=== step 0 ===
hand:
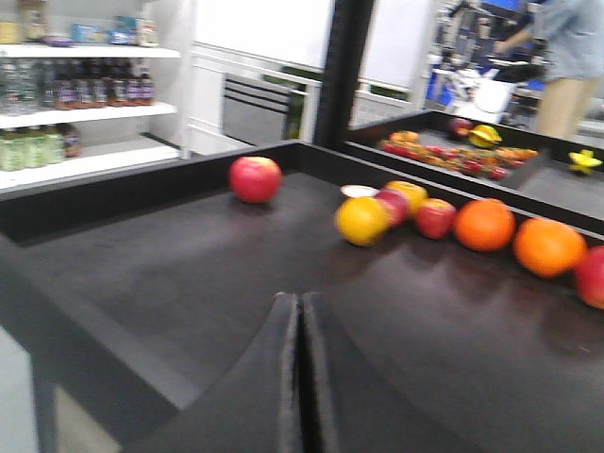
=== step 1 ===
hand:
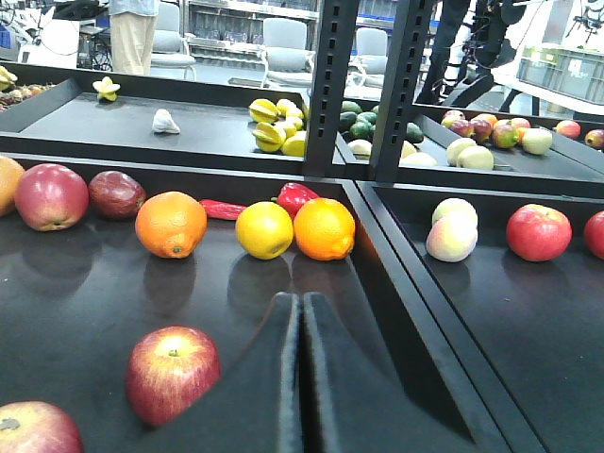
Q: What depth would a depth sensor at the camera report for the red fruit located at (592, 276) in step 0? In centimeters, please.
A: around 69.4 cm
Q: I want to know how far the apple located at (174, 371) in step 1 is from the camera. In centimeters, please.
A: around 37.8 cm
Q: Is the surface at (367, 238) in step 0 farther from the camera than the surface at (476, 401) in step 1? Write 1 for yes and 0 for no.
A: 1
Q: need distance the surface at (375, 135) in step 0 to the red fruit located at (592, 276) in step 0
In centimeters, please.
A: around 83.4 cm
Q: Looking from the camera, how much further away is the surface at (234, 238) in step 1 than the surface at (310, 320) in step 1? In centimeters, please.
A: around 64.5 cm
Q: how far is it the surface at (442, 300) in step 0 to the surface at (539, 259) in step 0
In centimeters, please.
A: around 20.1 cm
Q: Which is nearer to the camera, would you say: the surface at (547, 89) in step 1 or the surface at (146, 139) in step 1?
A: the surface at (146, 139) in step 1
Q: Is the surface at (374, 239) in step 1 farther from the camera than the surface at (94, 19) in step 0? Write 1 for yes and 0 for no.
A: 0
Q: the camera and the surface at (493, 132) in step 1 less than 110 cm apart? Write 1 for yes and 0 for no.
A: 0
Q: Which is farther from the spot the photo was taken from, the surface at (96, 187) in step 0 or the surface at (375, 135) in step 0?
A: the surface at (375, 135) in step 0
